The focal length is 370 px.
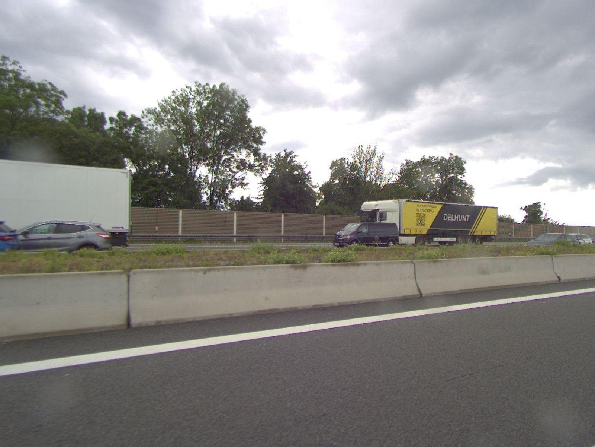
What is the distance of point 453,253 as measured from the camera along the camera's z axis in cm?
1053

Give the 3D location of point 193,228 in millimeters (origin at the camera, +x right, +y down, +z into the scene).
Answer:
(-9335, 447, 33020)

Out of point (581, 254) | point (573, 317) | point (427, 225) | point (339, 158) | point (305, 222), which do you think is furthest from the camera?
point (339, 158)

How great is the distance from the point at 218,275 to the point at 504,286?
300 inches

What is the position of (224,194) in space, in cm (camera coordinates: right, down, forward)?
(-797, -300, 4002)

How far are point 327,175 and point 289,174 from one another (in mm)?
8918

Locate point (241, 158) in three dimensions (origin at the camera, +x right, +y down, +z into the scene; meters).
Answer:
(-5.71, -6.37, 37.38)

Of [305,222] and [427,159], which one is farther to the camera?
[427,159]

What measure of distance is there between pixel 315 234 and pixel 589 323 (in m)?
31.2

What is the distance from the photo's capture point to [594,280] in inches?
431

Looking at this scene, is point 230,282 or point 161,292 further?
point 230,282

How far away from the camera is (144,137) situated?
34564 millimetres

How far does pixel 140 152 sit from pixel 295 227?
636 inches

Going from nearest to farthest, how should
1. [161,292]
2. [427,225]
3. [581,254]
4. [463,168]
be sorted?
[161,292] → [581,254] → [427,225] → [463,168]

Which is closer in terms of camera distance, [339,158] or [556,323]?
[556,323]

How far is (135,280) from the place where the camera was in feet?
18.4

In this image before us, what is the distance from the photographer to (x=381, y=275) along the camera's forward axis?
7.98 meters

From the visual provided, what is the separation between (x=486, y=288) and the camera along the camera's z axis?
357 inches

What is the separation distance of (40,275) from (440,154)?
60.9 metres

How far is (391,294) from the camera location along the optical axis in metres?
7.88

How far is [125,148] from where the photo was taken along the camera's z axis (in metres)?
36.0

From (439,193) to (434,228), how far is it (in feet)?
75.7

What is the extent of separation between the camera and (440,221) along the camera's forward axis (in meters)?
34.4
